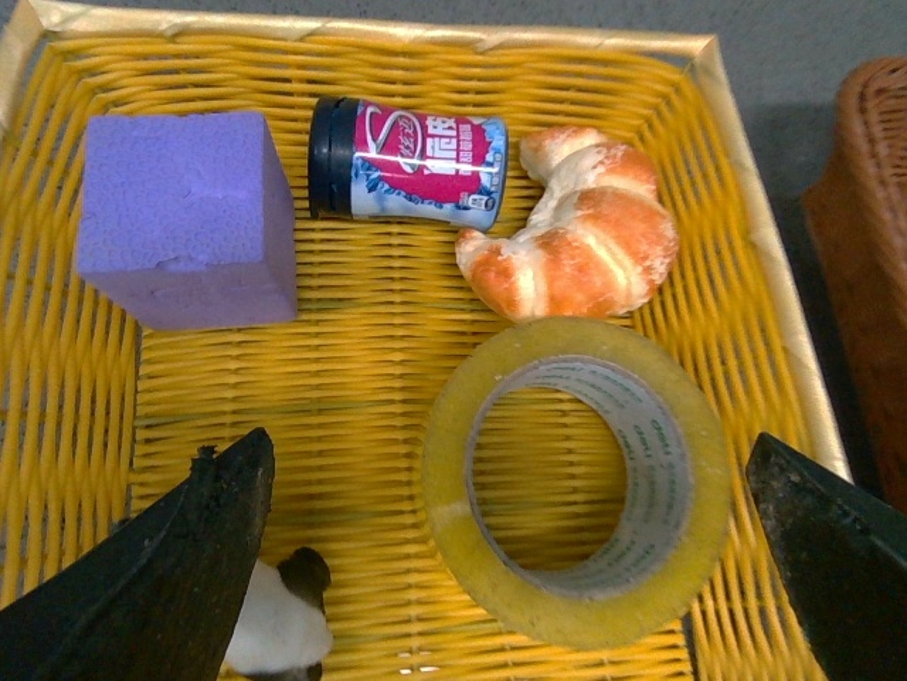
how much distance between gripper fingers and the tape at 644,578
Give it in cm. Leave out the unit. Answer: 11.5
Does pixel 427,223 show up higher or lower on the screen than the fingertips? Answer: Higher
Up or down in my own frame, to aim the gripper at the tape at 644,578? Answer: down
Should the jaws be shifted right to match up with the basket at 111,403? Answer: No
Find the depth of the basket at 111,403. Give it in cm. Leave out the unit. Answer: 21.2
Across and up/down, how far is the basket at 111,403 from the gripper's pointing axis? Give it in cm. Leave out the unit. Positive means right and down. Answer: (-13.9, 5.7)
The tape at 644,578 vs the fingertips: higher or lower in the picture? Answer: Lower
